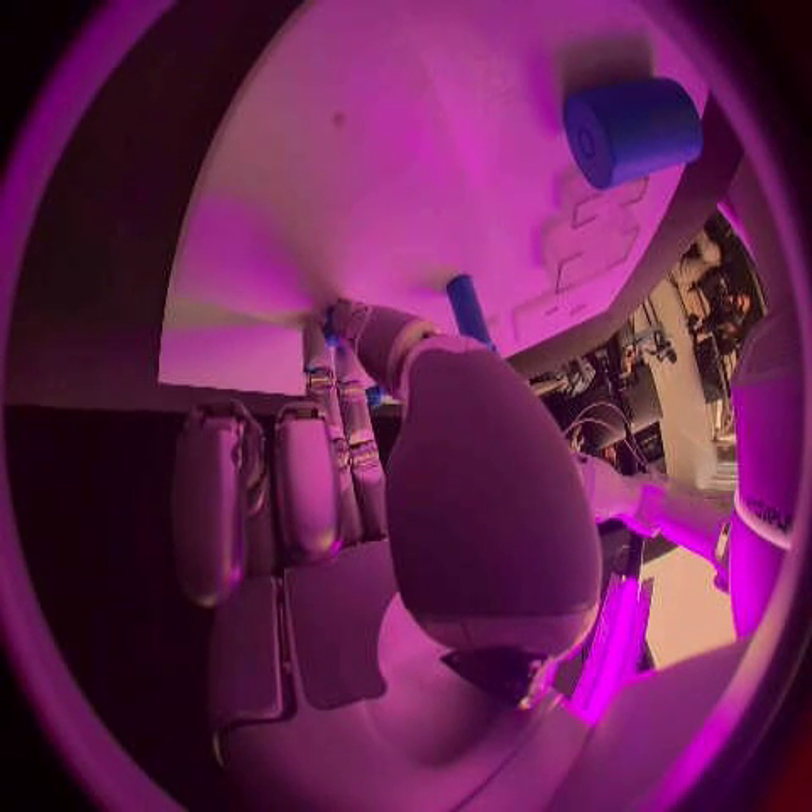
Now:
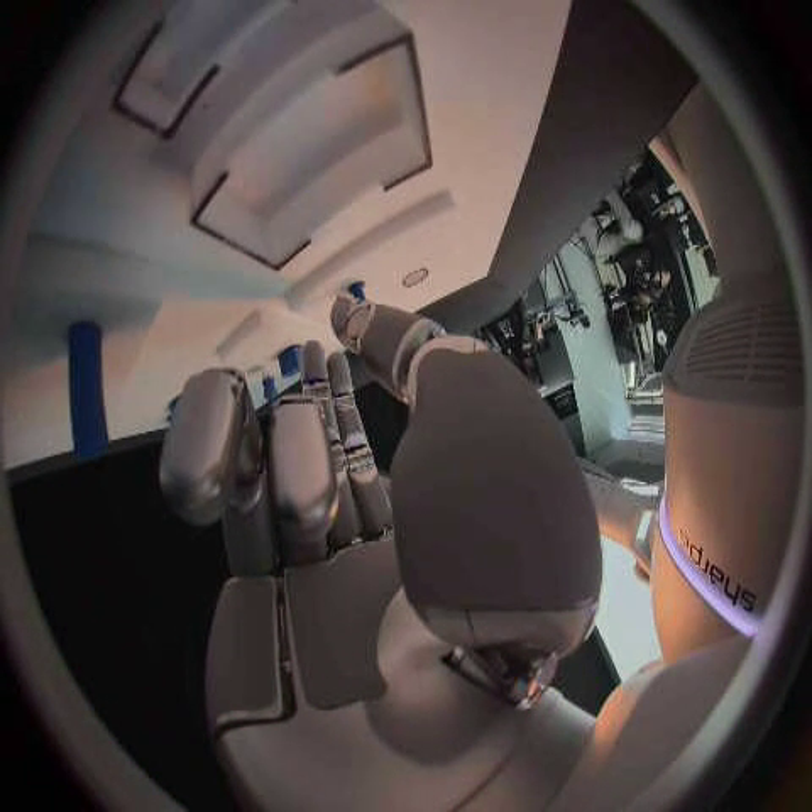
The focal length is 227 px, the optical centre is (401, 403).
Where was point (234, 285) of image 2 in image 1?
[504, 294]
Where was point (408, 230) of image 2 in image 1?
[588, 283]
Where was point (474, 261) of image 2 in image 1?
[603, 300]
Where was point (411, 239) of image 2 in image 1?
[586, 287]
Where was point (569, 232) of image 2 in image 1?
[661, 275]
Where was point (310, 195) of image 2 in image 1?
[583, 266]
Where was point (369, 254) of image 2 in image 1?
[568, 293]
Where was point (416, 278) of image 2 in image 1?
[575, 310]
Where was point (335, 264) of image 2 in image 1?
[550, 296]
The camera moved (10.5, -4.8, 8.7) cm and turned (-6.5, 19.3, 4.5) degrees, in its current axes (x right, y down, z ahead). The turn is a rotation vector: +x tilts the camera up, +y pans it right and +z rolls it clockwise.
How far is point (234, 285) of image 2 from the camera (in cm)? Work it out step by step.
In image 1: (504, 294)
Lens distortion: too large to triangulate
Depth: about 9.1 cm
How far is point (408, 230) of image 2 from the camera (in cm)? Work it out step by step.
In image 1: (588, 283)
Lens distortion: too large to triangulate
Depth: about 11.1 cm
